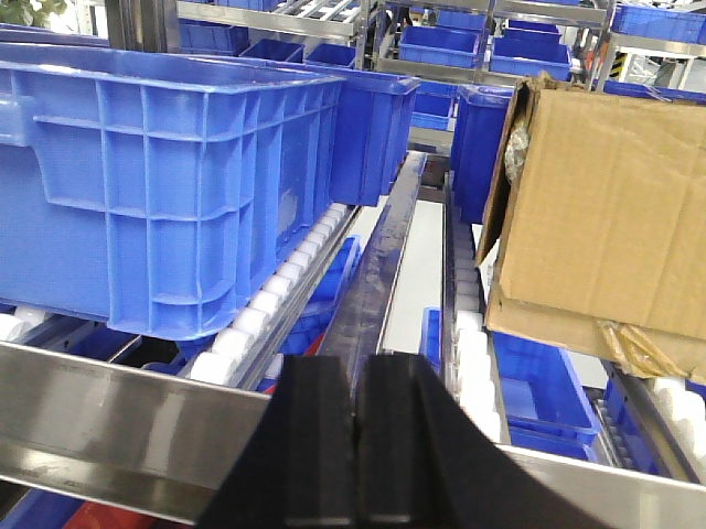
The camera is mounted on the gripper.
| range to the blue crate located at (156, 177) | 33.3 cm |
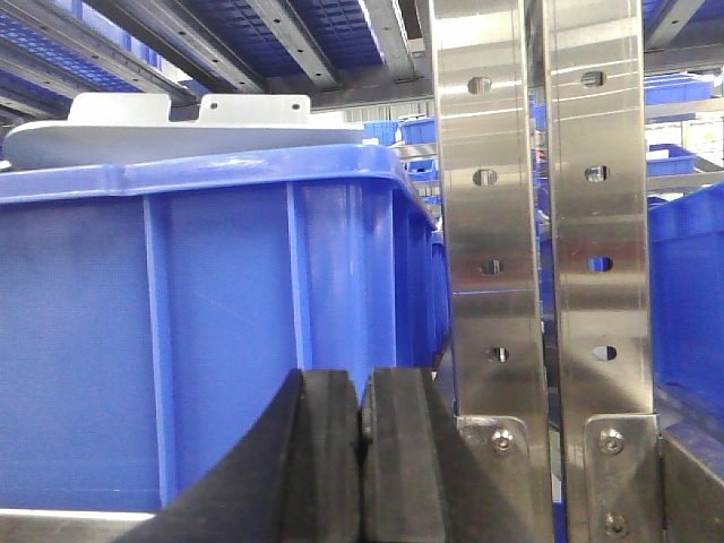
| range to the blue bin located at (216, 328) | 26.3 cm |
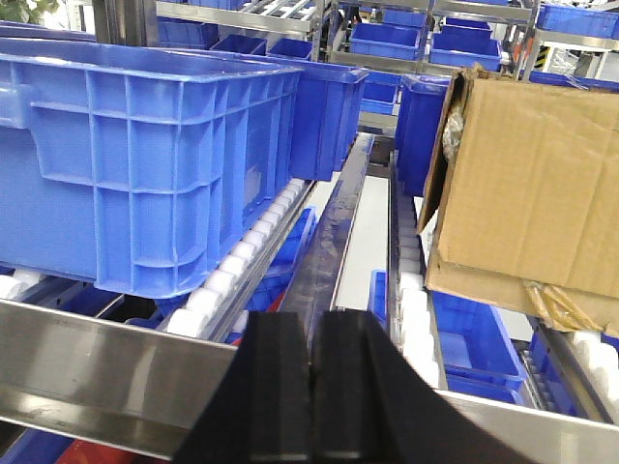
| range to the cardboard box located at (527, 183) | 40.2 cm |
